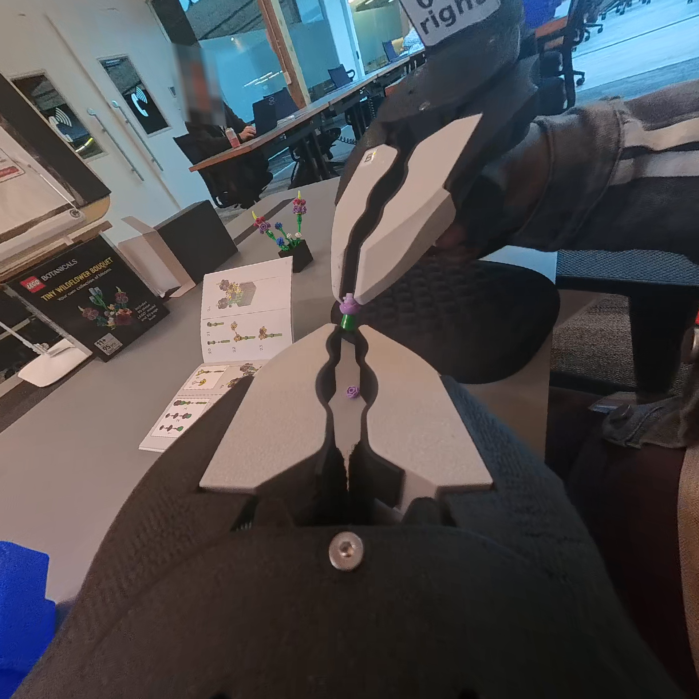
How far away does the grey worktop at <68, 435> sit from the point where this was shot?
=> The camera is separated from the grey worktop at <68, 435> by 31.3 cm.
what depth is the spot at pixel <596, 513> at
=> The spot at pixel <596, 513> lies at roughly 18.5 cm from the camera.
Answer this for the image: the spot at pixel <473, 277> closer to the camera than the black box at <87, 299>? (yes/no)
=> Yes
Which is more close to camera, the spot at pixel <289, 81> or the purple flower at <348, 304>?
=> Looking at the spot at pixel <289, 81> and the purple flower at <348, 304>, what sits nearer the lens is the purple flower at <348, 304>.
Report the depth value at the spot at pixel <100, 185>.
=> The depth of the spot at pixel <100, 185> is 47.2 cm.
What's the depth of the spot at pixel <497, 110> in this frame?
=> The depth of the spot at pixel <497, 110> is 11.9 cm.
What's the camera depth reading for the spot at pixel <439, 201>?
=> Relative to the camera, the spot at pixel <439, 201> sits at a depth of 11.6 cm.
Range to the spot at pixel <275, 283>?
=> Seen from the camera, the spot at pixel <275, 283> lies at a depth of 28.8 cm.
